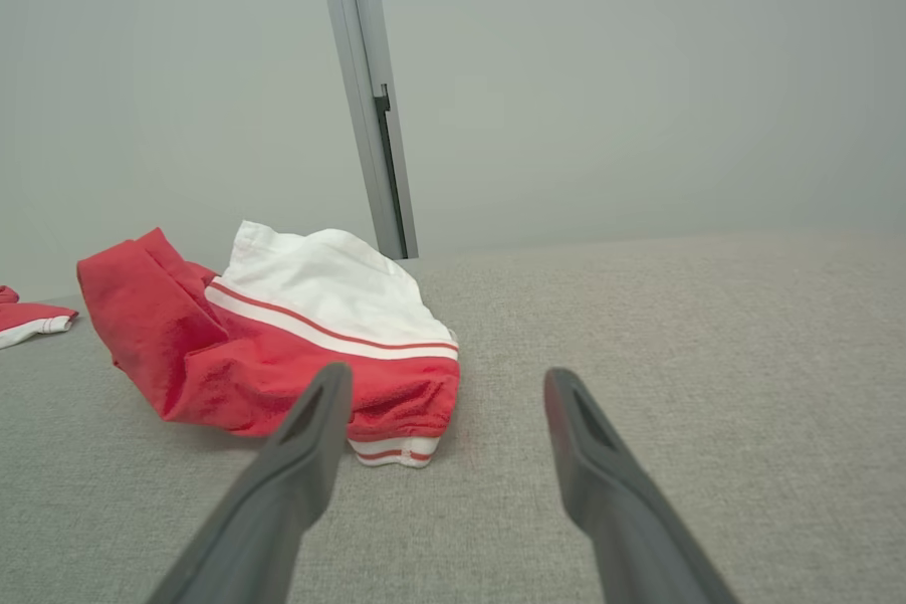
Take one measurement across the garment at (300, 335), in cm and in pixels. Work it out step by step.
Actual size ≈ 19.1 cm
Endpoints: (82, 287), (458, 370)
Size in pixels = √((458 − 82)² + (370 − 287)²) = 385 px
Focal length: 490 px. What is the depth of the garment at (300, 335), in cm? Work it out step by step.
Distance from the camera = focal length × actual size ÷ size in pixels = 490 × 19.1 ÷ 385 = 24.3 cm
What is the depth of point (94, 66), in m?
0.68
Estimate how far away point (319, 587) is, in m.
0.20
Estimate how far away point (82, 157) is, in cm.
75.6
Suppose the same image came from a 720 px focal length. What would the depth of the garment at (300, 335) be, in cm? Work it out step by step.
Distance from the camera = focal length × actual size ÷ size in pixels = 720 × 19.1 ÷ 385 = 35.7 cm
